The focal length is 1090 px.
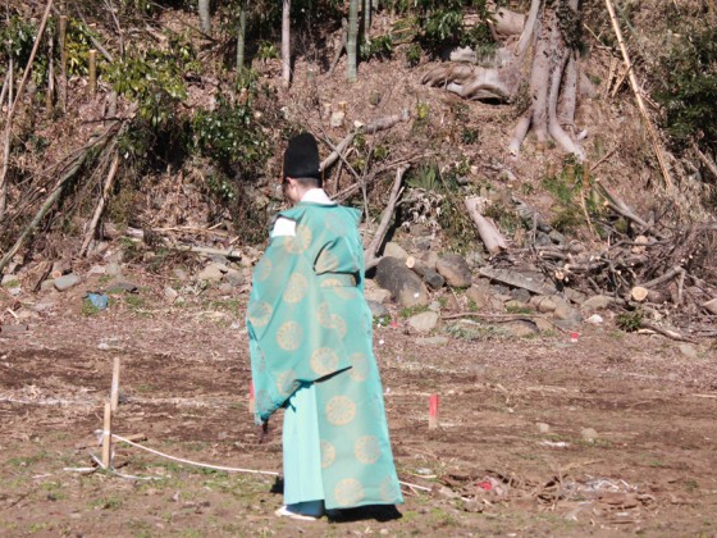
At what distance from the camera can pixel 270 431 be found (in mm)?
6968

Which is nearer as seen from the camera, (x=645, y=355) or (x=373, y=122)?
(x=645, y=355)

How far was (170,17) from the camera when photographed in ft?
52.2

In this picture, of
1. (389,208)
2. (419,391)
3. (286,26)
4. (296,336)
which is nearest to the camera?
(296,336)

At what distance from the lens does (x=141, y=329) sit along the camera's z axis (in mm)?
10338

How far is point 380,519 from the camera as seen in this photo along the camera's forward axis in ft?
17.0

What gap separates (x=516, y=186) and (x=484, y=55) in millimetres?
2649

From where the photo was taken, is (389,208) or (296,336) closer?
(296,336)

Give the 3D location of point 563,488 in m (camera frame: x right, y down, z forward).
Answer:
(1.09, 1.16, 5.74)

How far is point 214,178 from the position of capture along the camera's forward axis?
13.2m

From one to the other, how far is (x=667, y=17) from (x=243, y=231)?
794 centimetres

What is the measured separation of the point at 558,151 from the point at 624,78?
1.86 metres

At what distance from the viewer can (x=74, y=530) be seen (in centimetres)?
496

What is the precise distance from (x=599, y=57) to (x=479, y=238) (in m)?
5.21

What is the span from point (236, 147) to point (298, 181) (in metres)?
8.30

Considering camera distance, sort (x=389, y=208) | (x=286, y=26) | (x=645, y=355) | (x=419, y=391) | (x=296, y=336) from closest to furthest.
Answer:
(x=296, y=336) → (x=419, y=391) → (x=645, y=355) → (x=389, y=208) → (x=286, y=26)

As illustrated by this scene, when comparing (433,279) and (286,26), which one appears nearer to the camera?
(433,279)

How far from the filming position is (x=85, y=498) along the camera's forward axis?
17.7 ft

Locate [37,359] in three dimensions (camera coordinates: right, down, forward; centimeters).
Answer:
(-267, 75, 908)

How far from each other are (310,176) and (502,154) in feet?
33.0

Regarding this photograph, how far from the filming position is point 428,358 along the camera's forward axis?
982 cm

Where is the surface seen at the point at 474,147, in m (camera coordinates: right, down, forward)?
(1.58, -1.65, 14.84)

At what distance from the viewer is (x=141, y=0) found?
49.8ft
